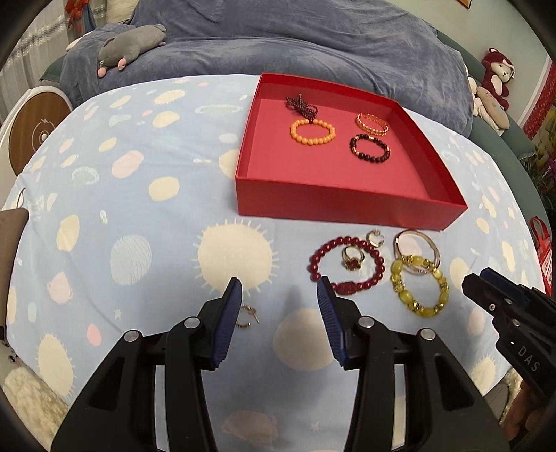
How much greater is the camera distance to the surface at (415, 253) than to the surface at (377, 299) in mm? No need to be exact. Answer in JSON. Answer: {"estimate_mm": 27}
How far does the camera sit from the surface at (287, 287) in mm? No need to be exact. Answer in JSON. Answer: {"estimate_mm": 159}
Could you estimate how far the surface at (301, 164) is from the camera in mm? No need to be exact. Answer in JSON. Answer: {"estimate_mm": 229}
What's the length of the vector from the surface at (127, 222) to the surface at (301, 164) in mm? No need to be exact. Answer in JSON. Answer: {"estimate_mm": 192}
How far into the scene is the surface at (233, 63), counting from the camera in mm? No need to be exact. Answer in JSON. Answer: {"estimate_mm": 635}
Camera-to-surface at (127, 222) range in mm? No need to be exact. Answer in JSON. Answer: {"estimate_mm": 168}
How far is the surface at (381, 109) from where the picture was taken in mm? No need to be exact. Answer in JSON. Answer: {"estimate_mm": 305}
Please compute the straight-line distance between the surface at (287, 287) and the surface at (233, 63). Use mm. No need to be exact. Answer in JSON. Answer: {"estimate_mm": 840}
